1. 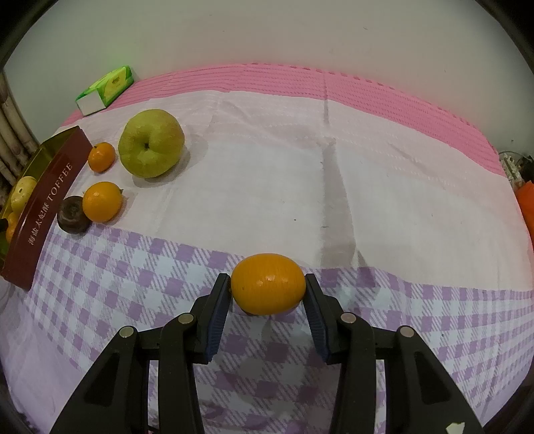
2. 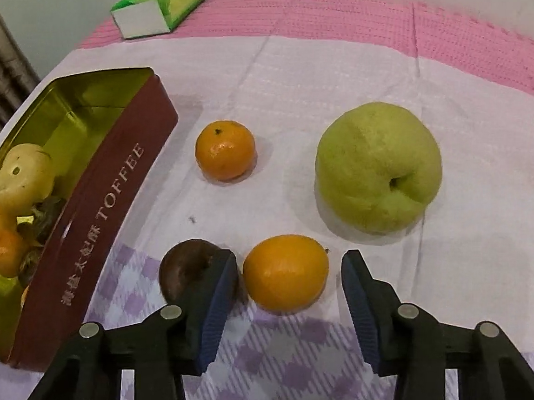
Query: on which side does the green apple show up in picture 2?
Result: right
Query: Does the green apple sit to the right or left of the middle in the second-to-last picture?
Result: left
